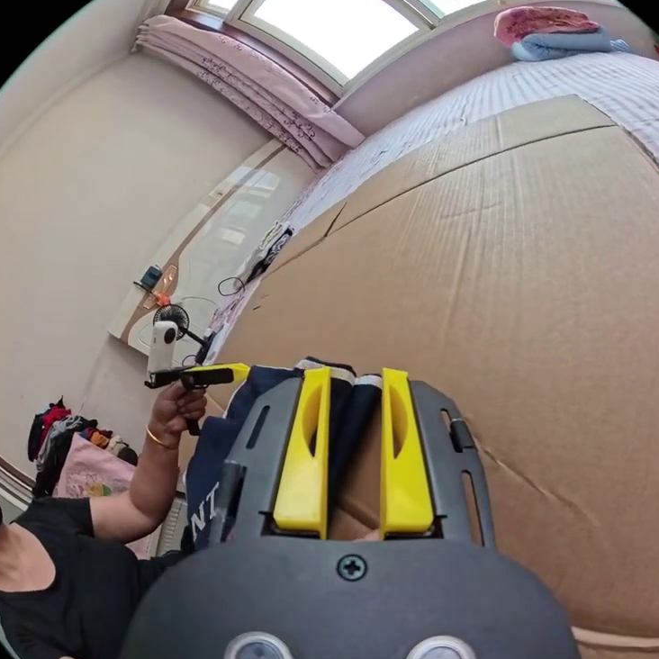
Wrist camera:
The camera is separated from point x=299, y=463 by 6.9 cm.
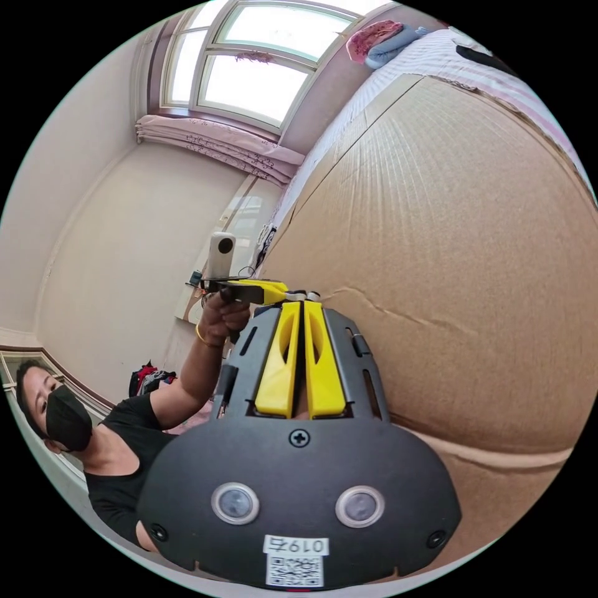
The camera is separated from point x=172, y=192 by 176.0 cm.
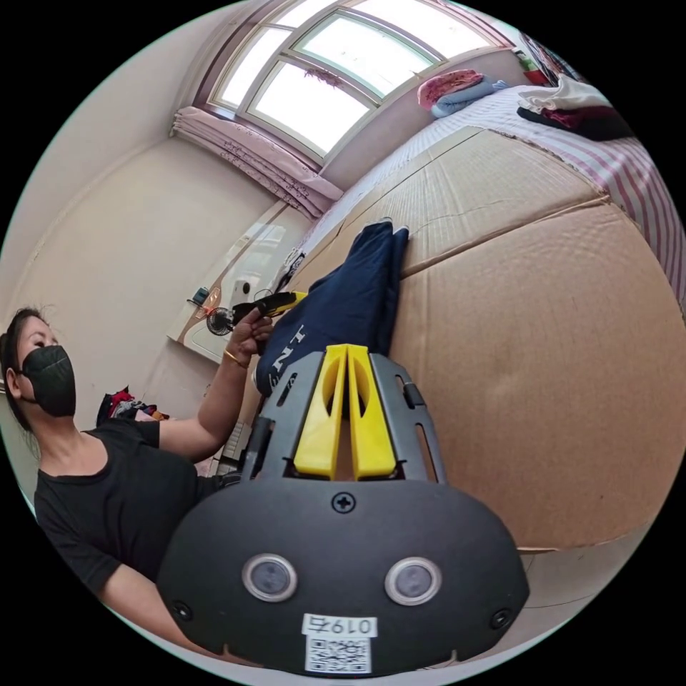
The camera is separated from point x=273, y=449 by 6.2 cm.
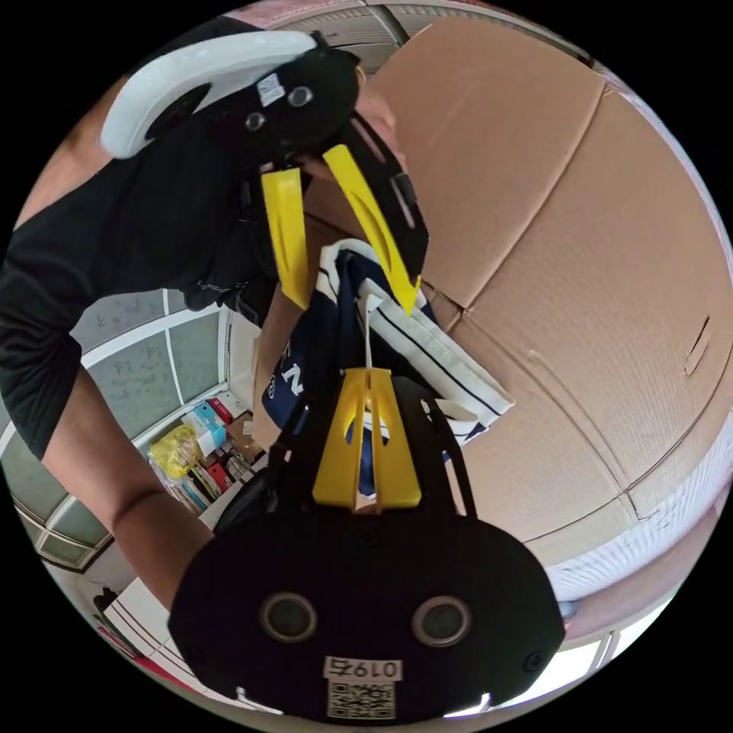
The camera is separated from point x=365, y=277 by 23.5 cm.
